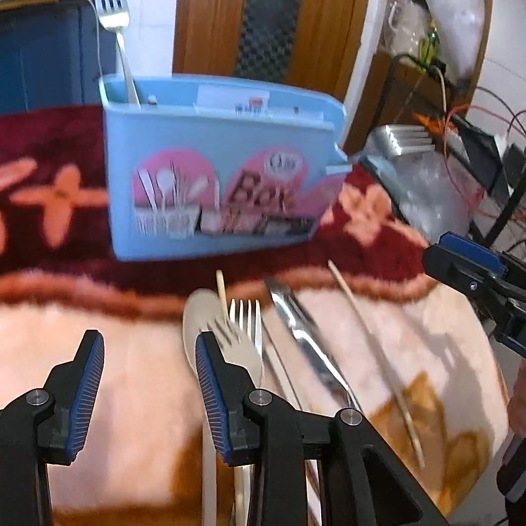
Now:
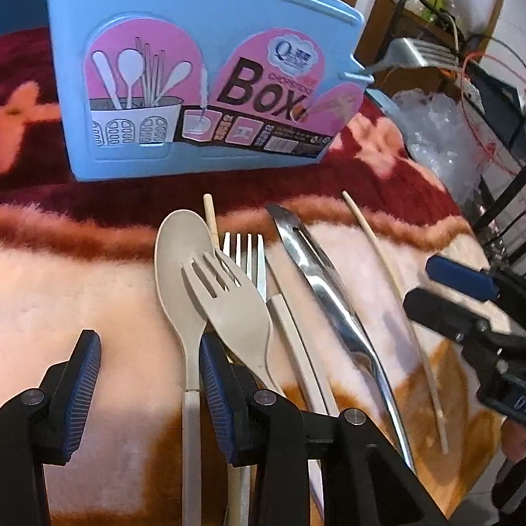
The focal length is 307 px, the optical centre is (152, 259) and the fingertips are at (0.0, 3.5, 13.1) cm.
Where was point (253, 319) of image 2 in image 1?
[250, 365]
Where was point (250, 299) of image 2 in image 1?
[248, 351]
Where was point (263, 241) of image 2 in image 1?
[259, 305]
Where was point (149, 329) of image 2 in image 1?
[176, 375]
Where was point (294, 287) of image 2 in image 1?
[283, 340]
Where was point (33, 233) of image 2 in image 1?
[88, 300]
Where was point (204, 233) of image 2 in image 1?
[217, 305]
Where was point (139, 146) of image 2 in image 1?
[168, 234]
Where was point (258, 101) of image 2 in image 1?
[257, 200]
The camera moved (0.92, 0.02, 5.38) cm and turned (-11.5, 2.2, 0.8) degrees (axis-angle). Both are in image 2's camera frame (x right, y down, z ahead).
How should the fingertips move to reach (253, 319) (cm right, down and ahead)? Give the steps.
Same point in image 1: (250, 365)
Lens distortion: too large to triangulate
Depth by eye ≈ 12.0 cm
Right of the camera ≈ 4.2 cm
Down from the camera ≈ 2.5 cm
From the fingertips = (right, down, depth) - fingertips = (4.2, 2.5, 12.0) - (0.0, 3.5, 13.1) = (4.2, -1.0, -1.1) cm
Between the fingers? maybe
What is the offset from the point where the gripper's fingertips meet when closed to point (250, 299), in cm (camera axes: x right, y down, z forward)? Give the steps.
Same point in image 1: (248, 351)
Lens distortion: too large to triangulate
Depth by eye ≈ 12.4 cm
Right of the camera ≈ 4.1 cm
Down from the camera ≈ 1.7 cm
From the fingertips = (right, down, depth) - fingertips = (4.1, 1.7, 12.4) - (0.0, 3.5, 13.1) = (4.1, -1.8, -0.7) cm
Between the fingers? no
